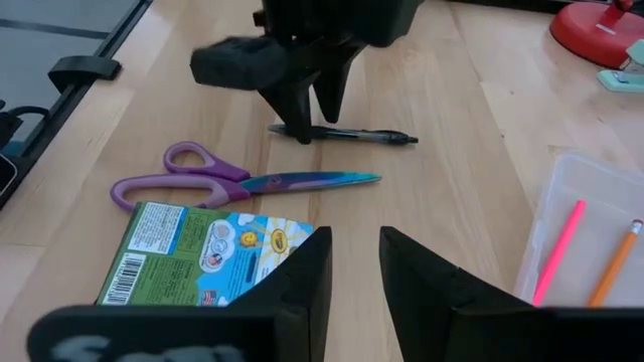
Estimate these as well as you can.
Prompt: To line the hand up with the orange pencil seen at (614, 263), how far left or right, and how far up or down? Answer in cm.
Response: 22.0 centimeters right and 9.4 centimeters down

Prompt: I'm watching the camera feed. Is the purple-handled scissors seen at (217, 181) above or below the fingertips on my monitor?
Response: Above

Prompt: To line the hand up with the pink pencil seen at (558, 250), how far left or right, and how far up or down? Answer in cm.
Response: 17.7 centimeters right and 8.5 centimeters down

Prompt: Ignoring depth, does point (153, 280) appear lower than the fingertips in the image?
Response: Yep

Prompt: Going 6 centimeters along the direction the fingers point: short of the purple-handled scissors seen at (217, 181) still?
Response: Yep

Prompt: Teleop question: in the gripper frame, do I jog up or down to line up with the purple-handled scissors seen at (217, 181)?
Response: Down

